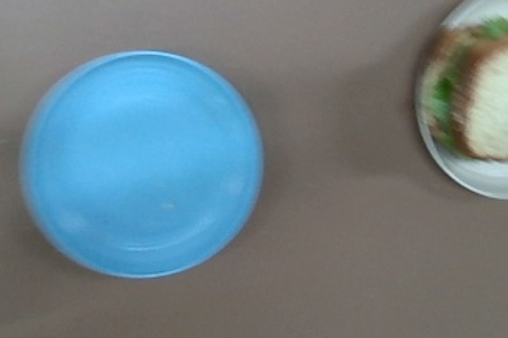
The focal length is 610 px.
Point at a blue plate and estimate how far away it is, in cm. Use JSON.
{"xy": [142, 162], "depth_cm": 53.2}
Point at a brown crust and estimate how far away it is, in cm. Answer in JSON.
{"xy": [482, 52], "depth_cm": 46.9}
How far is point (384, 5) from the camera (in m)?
0.538
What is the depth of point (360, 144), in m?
0.559
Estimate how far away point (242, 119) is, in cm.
52.2
